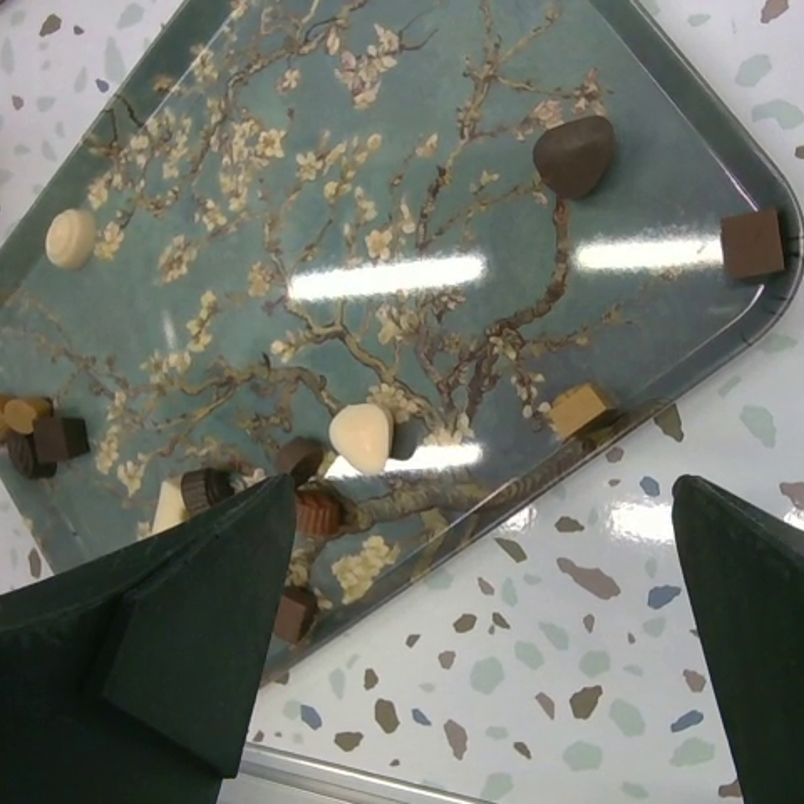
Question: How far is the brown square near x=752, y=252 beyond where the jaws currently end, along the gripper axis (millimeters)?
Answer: 123 millimeters.

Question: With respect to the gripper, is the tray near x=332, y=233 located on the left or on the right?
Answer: Left.

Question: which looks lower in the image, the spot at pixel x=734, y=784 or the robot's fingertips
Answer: The spot at pixel x=734, y=784.

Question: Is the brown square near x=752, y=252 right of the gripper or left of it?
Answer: Right.

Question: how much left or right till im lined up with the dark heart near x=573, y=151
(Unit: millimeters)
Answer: Right 34 millimeters.

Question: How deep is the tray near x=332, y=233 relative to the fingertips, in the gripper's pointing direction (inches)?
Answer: 7.7 inches.

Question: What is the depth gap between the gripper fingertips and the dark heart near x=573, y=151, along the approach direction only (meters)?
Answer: 0.163 meters.

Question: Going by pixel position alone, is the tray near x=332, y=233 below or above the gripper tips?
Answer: Above.

